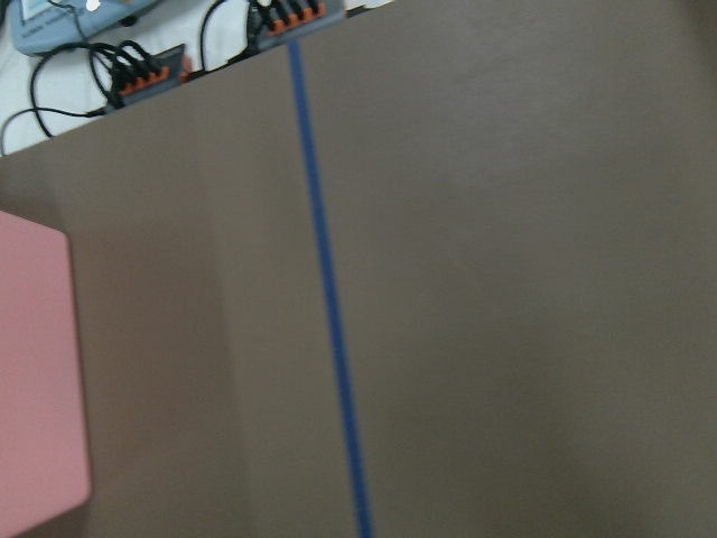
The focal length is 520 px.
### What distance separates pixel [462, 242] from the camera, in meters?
~0.34 m.

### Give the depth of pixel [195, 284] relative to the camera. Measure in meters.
~0.40 m.

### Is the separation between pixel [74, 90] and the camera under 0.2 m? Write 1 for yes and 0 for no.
0

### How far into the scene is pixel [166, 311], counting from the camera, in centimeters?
~40 cm.

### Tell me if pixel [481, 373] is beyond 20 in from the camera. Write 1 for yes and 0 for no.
0

